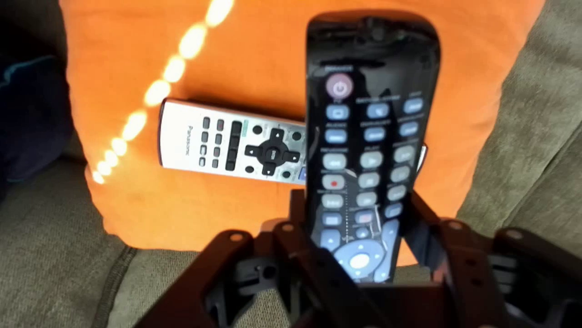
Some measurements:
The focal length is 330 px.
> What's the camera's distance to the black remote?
12.8 centimeters
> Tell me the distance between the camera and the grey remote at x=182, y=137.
22.1 centimeters
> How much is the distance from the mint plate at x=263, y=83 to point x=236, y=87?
mint plate not found
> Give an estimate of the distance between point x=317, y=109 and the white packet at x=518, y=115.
not visible
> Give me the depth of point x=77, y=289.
37.9 centimeters
